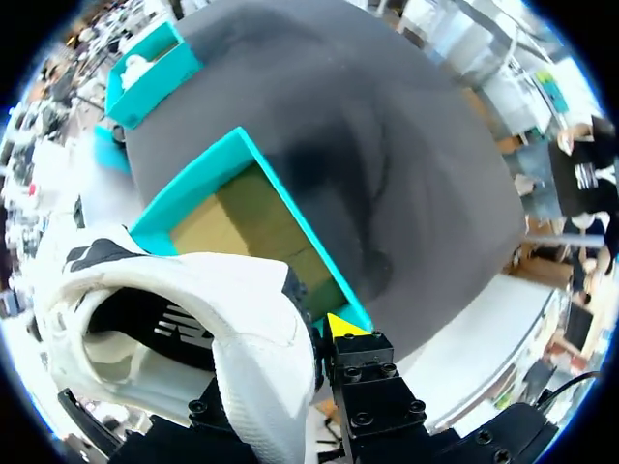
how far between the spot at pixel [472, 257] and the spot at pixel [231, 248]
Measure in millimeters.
588
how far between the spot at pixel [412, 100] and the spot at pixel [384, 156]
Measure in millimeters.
208
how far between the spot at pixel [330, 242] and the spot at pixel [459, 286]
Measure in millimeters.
364
